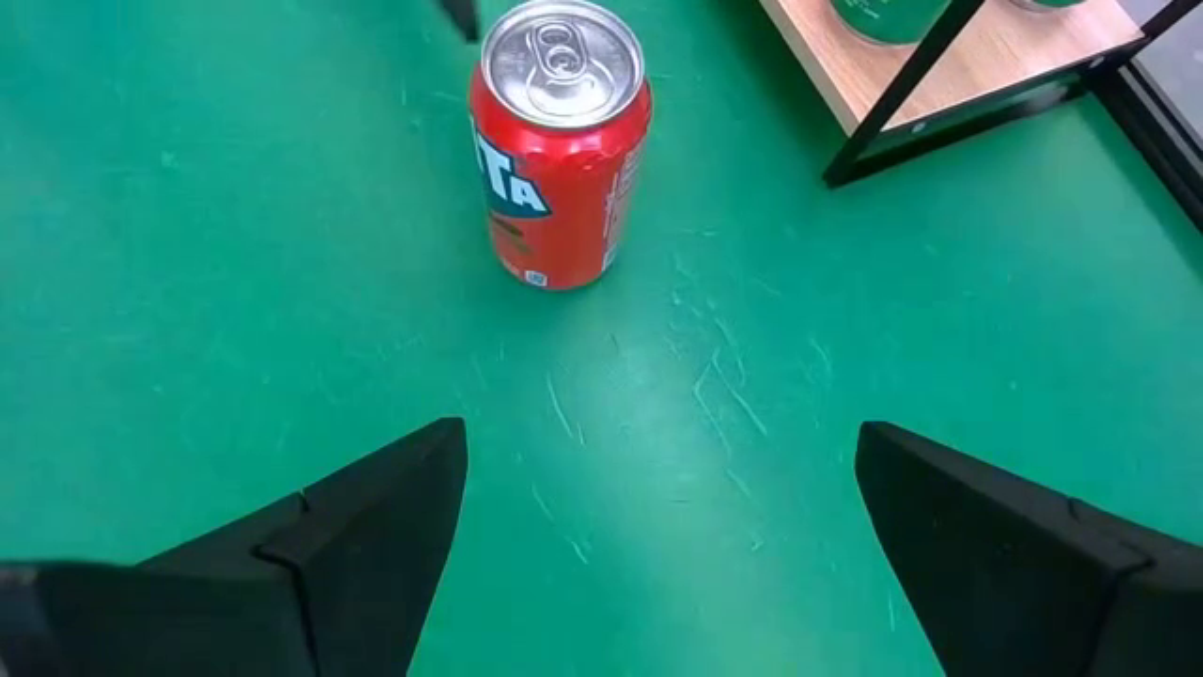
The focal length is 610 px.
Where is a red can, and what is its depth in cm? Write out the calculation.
Location: (561, 94)
Edge pixels: (476, 144), (641, 144)
Size in the image = 641 − 476 = 165 px
Real size ≈ 5.6 cm
Distance = focal length × real size / size in the image = 610 × 5.6 / 165 = 20.7 cm
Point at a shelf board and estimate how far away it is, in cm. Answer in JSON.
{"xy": [1017, 44], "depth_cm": 33.5}
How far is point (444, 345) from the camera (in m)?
0.292
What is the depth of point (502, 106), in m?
0.186
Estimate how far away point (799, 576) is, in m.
0.274
